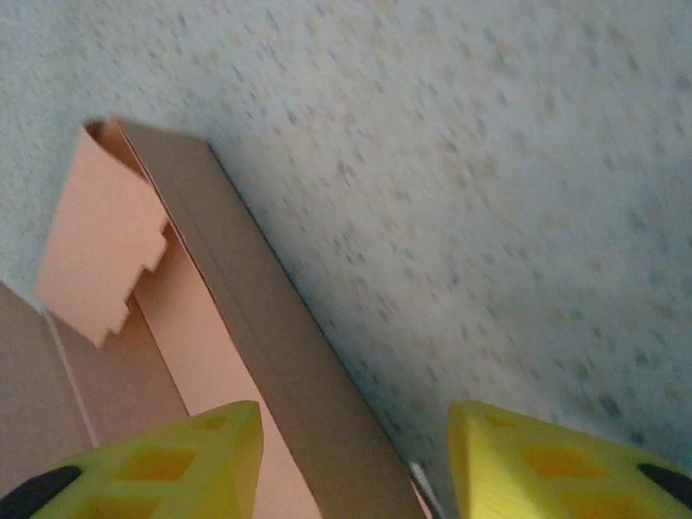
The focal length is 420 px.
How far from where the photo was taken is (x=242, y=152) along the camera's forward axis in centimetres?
16.0

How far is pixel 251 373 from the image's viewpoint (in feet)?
0.374

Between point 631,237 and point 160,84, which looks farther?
point 160,84

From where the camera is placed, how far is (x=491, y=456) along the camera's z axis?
6.7 centimetres

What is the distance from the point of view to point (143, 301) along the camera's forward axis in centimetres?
20.6

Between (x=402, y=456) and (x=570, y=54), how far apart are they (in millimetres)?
115

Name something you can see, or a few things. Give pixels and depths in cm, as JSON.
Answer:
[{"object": "brown box wall", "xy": [249, 314], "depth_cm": 12.7}]

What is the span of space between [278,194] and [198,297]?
0.212ft

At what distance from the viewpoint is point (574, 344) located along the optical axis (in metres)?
0.096

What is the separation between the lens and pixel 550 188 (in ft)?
0.314

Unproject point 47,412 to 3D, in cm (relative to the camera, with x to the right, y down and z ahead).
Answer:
(-12.2, 6.0, 17.0)

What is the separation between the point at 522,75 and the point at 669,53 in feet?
0.089

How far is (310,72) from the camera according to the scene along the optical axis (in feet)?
0.445

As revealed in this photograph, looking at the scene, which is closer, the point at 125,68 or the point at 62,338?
the point at 62,338

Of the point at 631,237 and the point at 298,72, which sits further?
the point at 298,72

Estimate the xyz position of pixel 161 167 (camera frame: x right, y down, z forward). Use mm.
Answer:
(-62, -32, 140)

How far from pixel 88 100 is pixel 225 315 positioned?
19.5 cm

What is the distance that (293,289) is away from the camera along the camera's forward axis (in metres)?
0.149
